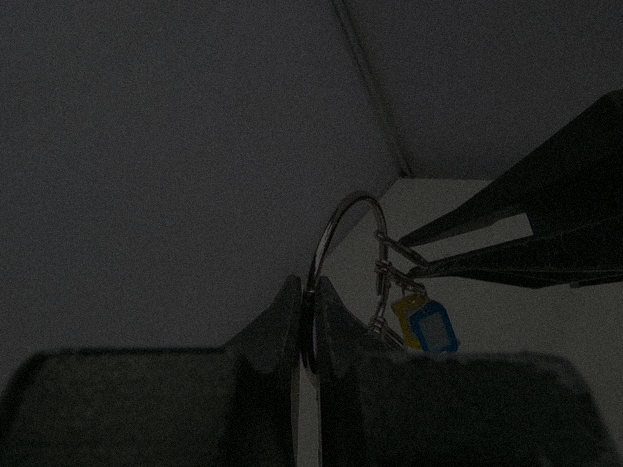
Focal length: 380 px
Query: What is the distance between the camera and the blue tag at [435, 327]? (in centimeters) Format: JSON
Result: {"value_cm": 22.6}
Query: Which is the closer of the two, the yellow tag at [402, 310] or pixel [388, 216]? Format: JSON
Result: {"value": "yellow tag at [402, 310]"}
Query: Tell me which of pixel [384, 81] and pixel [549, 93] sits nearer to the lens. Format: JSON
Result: {"value": "pixel [549, 93]"}
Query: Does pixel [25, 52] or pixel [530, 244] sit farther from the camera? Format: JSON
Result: {"value": "pixel [25, 52]"}
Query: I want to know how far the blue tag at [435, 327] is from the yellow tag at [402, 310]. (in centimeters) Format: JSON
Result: {"value_cm": 2.1}
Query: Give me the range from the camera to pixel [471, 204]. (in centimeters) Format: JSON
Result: {"value_cm": 19.5}
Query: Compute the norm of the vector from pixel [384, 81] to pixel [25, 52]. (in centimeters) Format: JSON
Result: {"value_cm": 65.6}
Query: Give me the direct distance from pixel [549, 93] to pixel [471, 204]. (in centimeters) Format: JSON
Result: {"value_cm": 58.8}
